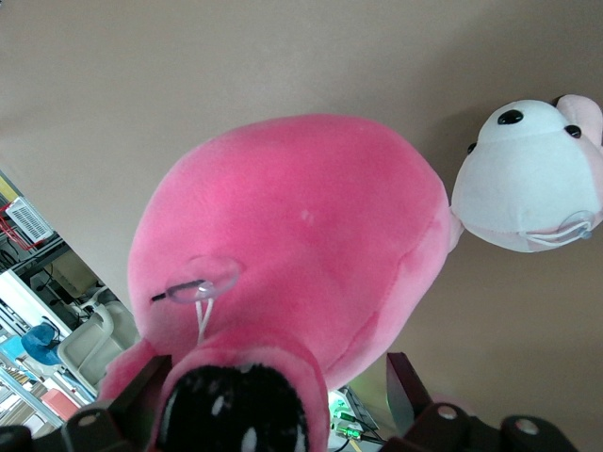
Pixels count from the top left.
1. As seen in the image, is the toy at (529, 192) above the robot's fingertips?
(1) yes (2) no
(1) yes
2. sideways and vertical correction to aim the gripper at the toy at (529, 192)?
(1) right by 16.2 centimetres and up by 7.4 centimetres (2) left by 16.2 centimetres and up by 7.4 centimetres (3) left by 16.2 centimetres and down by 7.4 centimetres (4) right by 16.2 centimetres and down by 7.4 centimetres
(1) right by 16.2 centimetres and up by 7.4 centimetres
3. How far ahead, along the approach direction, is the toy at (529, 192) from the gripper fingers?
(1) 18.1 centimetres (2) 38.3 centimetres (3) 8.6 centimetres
(3) 8.6 centimetres
